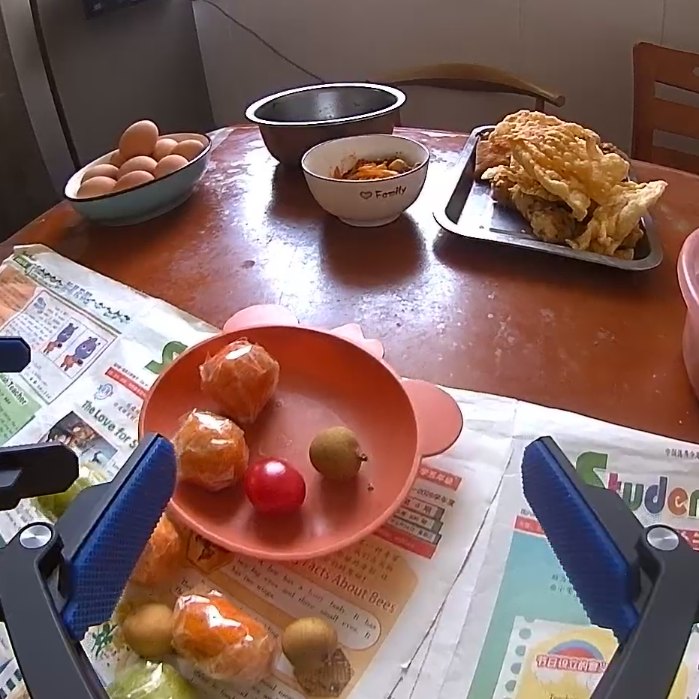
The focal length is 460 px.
[request] In the sentence 'the white bowl at (360, 203) is ___ than the red tomato at (276, 487)', which word makes the sentence true, bigger or smaller?
[reply] Bigger.
[request] Claim one says the red tomato at (276, 487) is the smaller object; claim two says the white bowl at (360, 203) is the smaller object. Which is right, claim two or claim one?
[reply] Claim one.
